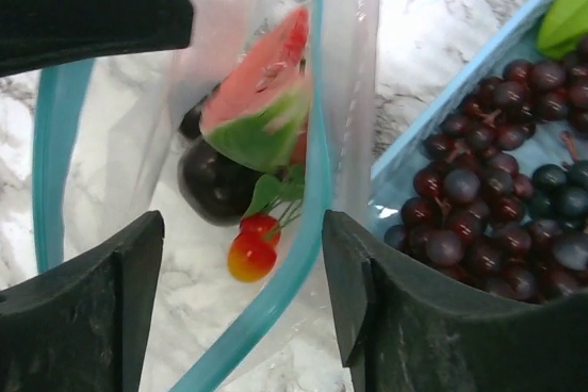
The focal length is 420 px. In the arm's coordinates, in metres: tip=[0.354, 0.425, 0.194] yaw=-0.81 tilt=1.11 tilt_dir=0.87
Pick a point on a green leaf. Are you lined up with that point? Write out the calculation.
Green leaf: pixel (573, 15)
Where the gripper would land if lowered straight down: (296, 241)
Error right in the image ≈ 0.183 m
Error up in the image ≈ 0.133 m
Image right, in the arm's axes = (cos(yaw), sin(yaw)) = (cos(-0.81), sin(-0.81)) = (0.689, -0.724)
Image up, in the arm's axes = (-sin(yaw), cos(yaw)) = (0.724, 0.689)
Move = error right × image right + error up × image up = 0.183 × (0.689, -0.724) + 0.133 × (0.724, 0.689) = (0.222, -0.041) m
Goal = tip + move = (0.354, 0.425) + (0.222, -0.041) = (0.576, 0.384) m
Distance to move = √(0.222² + (-0.041)²) = 0.226 m
Lined up (within 0.02 m)? 0.226 ≥ 0.02, so no
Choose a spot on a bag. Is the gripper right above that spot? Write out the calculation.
Bag: pixel (109, 146)
Where the gripper would land if lowered straight down: (296, 241)
Error right in the image ≈ -0.158 m
Error up in the image ≈ 0.082 m
Image right, in the arm's axes = (cos(yaw), sin(yaw)) = (cos(-0.81), sin(-0.81)) = (0.689, -0.724)
Image up, in the arm's axes = (-sin(yaw), cos(yaw)) = (0.724, 0.689)
Move = error right × image right + error up × image up = -0.158 × (0.689, -0.724) + 0.082 × (0.724, 0.689) = (-0.049, 0.171) m
Goal = tip + move = (0.354, 0.425) + (-0.049, 0.171) = (0.305, 0.596) m
Distance to move = √((-0.049)² + 0.171²) = 0.178 m
Lined up (within 0.02 m)? 0.178 ≥ 0.02, so no
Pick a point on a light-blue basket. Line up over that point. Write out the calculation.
Light-blue basket: pixel (513, 34)
Where the gripper would land if lowered straight down: (296, 241)
Error right in the image ≈ 0.140 m
Error up in the image ≈ 0.115 m
Image right, in the arm's axes = (cos(yaw), sin(yaw)) = (cos(-0.81), sin(-0.81)) = (0.689, -0.724)
Image up, in the arm's axes = (-sin(yaw), cos(yaw)) = (0.724, 0.689)
Move = error right × image right + error up × image up = 0.140 × (0.689, -0.724) + 0.115 × (0.724, 0.689) = (0.180, -0.022) m
Goal = tip + move = (0.354, 0.425) + (0.180, -0.022) = (0.534, 0.403) m
Distance to move = √(0.180² + (-0.022)²) = 0.181 m
Lined up before moving (within 0.02 m)? 0.181 ≥ 0.02, so no
